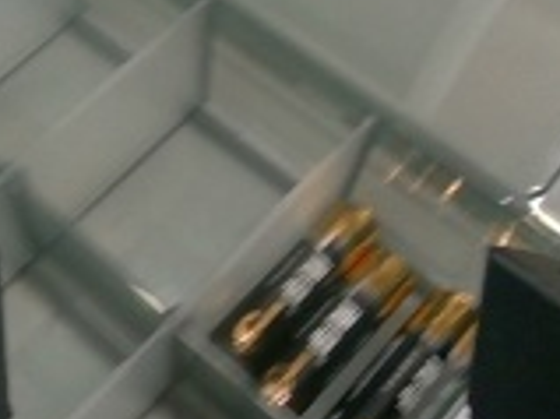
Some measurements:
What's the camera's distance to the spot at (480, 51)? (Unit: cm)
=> roughly 23.5 centimeters
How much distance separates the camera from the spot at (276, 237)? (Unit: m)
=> roughly 0.170 meters
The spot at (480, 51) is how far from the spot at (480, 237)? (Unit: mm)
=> roughly 75 millimeters
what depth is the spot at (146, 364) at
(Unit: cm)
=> roughly 14.8 centimeters
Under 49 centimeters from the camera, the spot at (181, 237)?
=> yes
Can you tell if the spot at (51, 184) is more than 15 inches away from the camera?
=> no
